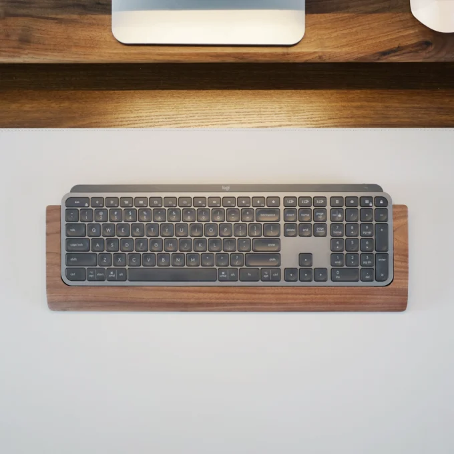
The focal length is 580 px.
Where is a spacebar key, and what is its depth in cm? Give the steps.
Location: (172, 275)
Edges: (127, 275), (217, 275)
Span in pixels = 217 - 127 = 90 px
Physical span ≈ 11.7 cm
Depth = focal length × physical span / span in pixels = 580 × 11.7 / 90 = 75.4 cm
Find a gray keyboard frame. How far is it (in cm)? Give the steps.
Location: (285, 240)
Edges: (63, 224), (392, 235)
Span in pixels = √((392 - 63)² + (235 - 224)²) = 329 px
Physical span ≈ 42.9 cm
Depth = focal length × physical span / span in pixels = 580 × 42.9 / 329 = 75.6 cm
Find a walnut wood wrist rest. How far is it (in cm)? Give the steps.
Location: (225, 293)
Edges: (49, 288), (406, 288)
Span in pixels = 406 - 49 = 357 px
Physical span ≈ 46.8 cm
Depth = focal length × physical span / span in pixels = 580 × 46.8 / 357 = 76.0 cm
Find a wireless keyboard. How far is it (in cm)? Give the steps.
Location: (227, 235)
Edges: (61, 235), (390, 235)
Span in pixels = 390 - 61 = 329 px
Physical span ≈ 42.9 cm
Depth = focal length × physical span / span in pixels = 580 × 42.9 / 329 = 75.6 cm
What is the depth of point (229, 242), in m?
0.758
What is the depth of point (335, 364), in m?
0.774
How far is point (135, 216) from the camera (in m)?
0.759
